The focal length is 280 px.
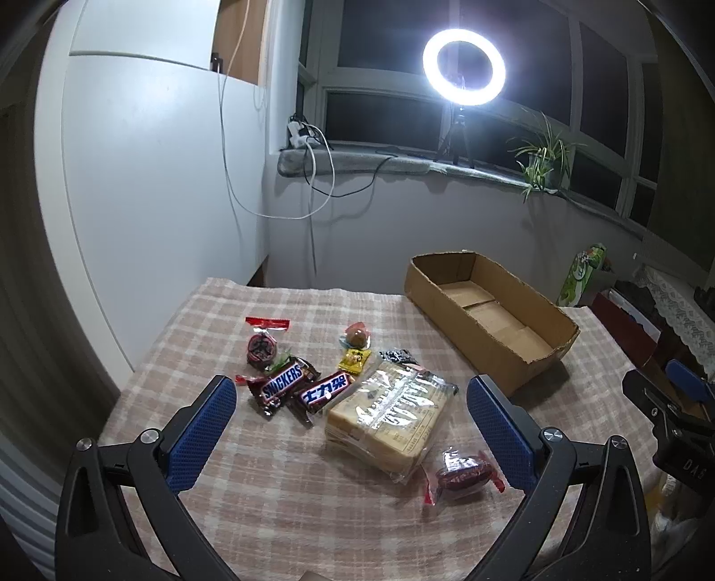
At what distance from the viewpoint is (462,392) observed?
0.941 ft

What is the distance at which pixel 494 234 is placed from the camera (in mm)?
771

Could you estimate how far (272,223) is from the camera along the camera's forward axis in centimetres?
79.2

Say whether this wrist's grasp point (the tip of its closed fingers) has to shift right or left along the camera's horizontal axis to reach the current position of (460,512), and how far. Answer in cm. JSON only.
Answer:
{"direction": "right", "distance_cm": 9.2}

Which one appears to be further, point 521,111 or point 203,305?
point 521,111

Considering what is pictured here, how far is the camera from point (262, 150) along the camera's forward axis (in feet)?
2.134

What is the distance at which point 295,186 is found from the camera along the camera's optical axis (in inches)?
28.73

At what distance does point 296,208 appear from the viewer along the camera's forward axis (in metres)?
0.766

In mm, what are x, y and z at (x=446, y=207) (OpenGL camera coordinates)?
(272, 261, -739)

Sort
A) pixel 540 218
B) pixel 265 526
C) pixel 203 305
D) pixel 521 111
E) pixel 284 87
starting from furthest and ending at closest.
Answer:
pixel 521 111, pixel 540 218, pixel 284 87, pixel 203 305, pixel 265 526

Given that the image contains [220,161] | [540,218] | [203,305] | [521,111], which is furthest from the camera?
[521,111]

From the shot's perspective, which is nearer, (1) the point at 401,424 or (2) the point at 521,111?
(1) the point at 401,424

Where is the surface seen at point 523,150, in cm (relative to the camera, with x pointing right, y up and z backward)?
(56.9, 48.8, -69.1)

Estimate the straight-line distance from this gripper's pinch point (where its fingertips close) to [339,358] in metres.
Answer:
0.199

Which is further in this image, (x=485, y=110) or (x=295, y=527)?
(x=485, y=110)

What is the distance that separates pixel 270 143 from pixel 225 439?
73.4 centimetres

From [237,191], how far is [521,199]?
80.5 cm

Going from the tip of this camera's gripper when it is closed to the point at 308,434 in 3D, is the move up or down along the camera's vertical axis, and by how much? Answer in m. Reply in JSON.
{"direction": "down", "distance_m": 0.094}

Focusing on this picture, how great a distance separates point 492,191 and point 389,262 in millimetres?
393

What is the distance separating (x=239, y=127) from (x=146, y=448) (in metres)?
0.636

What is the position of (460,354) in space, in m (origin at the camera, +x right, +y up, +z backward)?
(0.142, -0.076, -0.340)

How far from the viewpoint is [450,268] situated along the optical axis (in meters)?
0.477

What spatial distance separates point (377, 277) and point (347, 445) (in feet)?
2.293

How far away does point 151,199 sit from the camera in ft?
0.918

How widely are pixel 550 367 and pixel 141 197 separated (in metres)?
0.609

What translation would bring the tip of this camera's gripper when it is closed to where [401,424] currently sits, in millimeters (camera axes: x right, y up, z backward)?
(39, -68, -72)

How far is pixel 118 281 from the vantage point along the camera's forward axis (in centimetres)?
23.8
